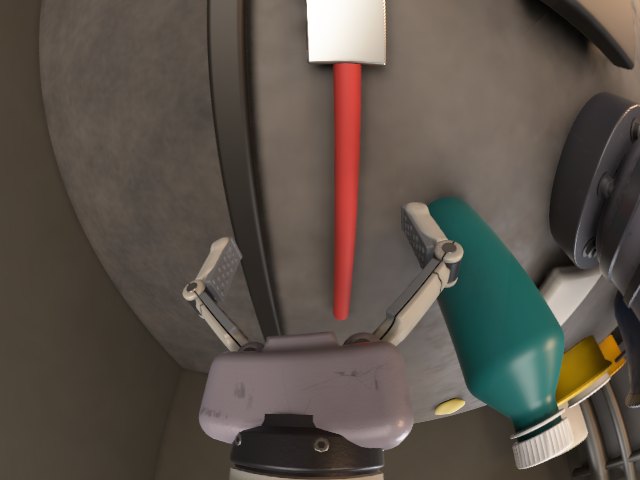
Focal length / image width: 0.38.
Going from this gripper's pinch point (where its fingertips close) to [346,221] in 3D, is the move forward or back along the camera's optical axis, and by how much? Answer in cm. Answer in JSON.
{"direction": "forward", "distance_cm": 3.7}

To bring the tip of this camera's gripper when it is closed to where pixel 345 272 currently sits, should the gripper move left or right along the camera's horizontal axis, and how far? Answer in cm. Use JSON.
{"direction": "right", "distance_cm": 2.3}

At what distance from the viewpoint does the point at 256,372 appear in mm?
53

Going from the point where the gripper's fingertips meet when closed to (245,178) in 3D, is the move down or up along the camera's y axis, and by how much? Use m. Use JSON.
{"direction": "up", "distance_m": 0.037}

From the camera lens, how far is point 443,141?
144 millimetres

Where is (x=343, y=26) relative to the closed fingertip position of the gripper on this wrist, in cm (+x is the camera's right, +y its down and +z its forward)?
(1.5, -11.1, -3.5)

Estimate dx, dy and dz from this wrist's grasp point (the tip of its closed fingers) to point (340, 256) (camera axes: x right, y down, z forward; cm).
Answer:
(1.8, 1.8, 5.7)

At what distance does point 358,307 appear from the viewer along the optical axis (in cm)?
24.9

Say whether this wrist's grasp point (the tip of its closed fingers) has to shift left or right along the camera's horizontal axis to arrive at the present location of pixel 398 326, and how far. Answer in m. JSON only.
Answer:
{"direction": "right", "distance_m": 0.027}

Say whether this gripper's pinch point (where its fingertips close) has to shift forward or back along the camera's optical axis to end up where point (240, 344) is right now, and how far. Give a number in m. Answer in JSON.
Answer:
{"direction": "back", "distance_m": 0.053}

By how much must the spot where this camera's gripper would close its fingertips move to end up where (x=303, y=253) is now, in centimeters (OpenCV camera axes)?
(-1.2, 1.6, 7.5)

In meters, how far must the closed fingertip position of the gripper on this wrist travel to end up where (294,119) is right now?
0.073

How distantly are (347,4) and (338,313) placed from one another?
0.246 m

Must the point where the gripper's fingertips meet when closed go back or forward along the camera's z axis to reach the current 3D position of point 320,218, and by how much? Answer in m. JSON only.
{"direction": "forward", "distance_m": 0.054}

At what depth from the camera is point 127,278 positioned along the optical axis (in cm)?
131.1

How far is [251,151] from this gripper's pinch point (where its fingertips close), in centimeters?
7.0

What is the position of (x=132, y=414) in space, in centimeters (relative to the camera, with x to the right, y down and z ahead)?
(-159.1, 148.1, 122.3)

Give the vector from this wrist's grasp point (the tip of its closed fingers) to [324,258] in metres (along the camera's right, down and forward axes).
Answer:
(0.006, 0.021, 0.078)
